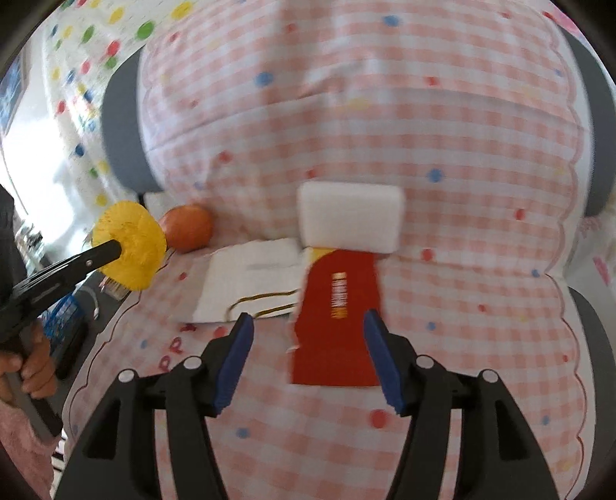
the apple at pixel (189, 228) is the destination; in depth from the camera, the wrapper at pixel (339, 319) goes farther
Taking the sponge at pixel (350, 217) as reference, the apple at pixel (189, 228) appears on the left side in the photo.
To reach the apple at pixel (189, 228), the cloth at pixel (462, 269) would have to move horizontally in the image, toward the left.
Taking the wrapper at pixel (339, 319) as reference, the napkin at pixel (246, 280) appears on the left side in the photo.
